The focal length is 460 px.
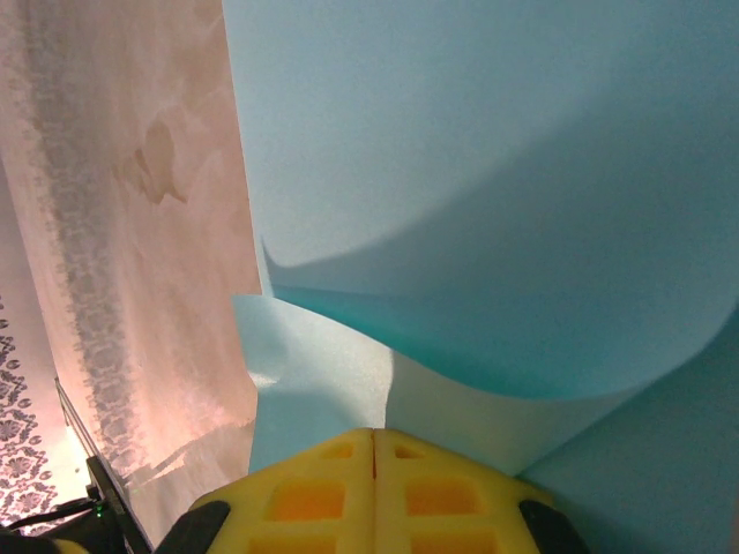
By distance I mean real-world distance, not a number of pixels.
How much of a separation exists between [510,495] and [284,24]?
0.303 feet

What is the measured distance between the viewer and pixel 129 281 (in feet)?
0.71

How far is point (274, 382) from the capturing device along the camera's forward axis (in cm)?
12.3

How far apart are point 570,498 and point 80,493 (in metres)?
0.84

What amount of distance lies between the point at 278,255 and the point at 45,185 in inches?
12.72

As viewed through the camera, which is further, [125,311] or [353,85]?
[125,311]

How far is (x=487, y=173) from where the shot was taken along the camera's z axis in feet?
0.21

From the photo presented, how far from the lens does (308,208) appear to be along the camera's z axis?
3.78 inches

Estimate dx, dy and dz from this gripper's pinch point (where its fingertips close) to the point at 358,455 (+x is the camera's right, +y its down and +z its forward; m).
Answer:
(-0.003, -0.005, -0.015)

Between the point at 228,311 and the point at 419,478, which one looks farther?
the point at 228,311

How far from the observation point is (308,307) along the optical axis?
0.341ft

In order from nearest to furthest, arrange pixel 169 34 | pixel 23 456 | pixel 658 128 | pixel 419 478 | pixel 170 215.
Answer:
1. pixel 658 128
2. pixel 419 478
3. pixel 169 34
4. pixel 170 215
5. pixel 23 456

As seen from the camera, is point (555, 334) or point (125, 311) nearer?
point (555, 334)

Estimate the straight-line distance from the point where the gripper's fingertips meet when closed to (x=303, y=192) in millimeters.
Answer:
56

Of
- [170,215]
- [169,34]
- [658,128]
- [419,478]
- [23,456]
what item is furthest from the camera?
[23,456]

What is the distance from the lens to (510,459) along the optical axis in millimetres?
71

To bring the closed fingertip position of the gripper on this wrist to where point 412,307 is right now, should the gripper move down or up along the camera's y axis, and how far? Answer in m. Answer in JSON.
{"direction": "up", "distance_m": 0.031}

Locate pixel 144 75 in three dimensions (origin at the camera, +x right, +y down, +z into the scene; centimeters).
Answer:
(-7.3, -6.7, 14.7)

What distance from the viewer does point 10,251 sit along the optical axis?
22.90 inches

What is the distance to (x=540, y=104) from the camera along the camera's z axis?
55 millimetres

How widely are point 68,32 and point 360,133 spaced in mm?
200

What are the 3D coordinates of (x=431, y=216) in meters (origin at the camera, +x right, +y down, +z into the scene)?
(0.010, -0.010, 0.072)

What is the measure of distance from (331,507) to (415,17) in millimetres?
75

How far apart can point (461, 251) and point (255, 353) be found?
78 millimetres

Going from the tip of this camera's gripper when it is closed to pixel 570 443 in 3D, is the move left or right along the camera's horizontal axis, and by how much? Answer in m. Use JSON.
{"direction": "right", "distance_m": 0.027}

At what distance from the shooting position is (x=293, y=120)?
9.3cm

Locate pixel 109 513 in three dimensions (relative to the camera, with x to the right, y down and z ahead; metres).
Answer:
(-0.241, 0.214, 0.415)
